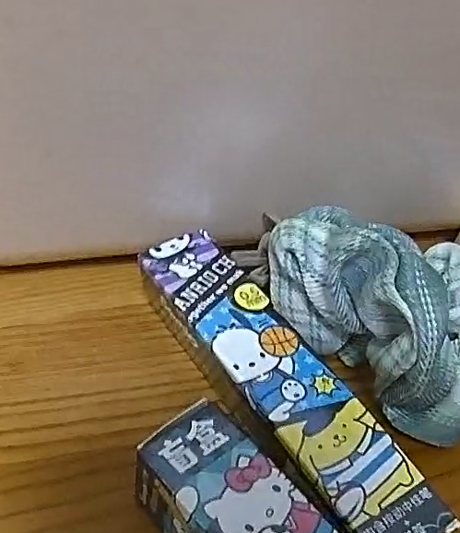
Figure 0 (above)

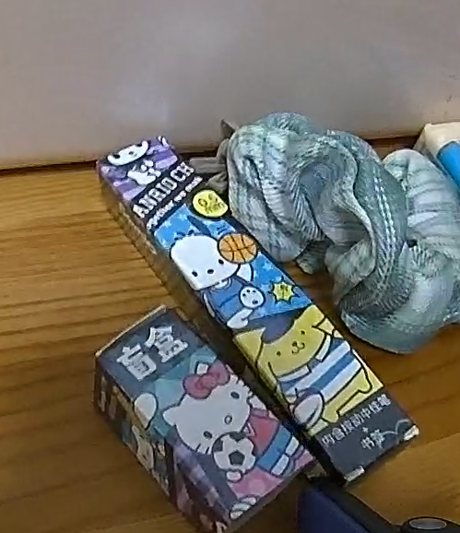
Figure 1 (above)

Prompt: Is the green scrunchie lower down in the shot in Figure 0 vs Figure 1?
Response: Yes.

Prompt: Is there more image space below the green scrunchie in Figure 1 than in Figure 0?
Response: Yes.

